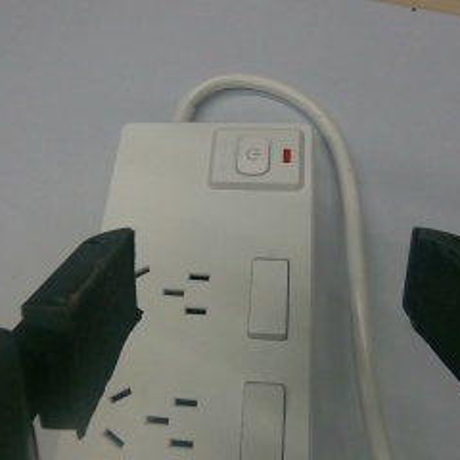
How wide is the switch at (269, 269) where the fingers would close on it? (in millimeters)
13 mm
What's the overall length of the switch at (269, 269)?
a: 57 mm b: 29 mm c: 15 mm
b: 29 mm
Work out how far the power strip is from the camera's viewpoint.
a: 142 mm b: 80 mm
a: 142 mm
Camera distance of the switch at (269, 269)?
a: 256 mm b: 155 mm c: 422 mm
b: 155 mm
